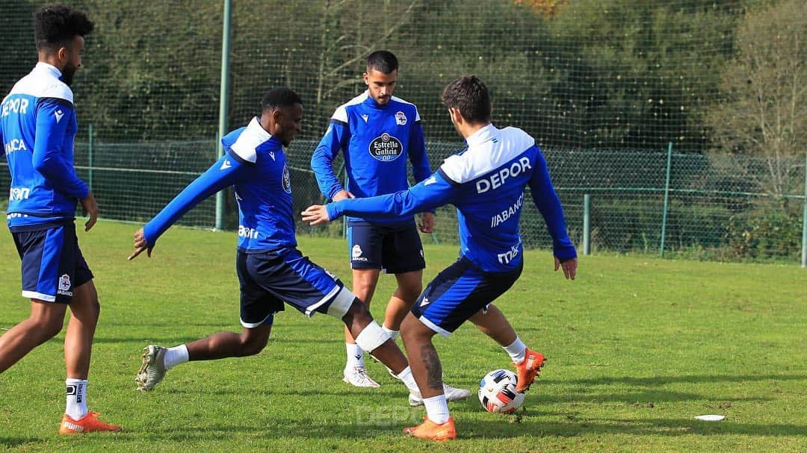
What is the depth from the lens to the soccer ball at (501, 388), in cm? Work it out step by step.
Edge pixels: (478, 394), (524, 394)
Real size parallel to the image plane ~ 28.7 cm
Size in the image = 524 - 478 = 46 px
Focal length ~ 1930 px
Depth = focal length * real size / size in the image = 1930 * 28.7 / 46 = 1204.2 cm
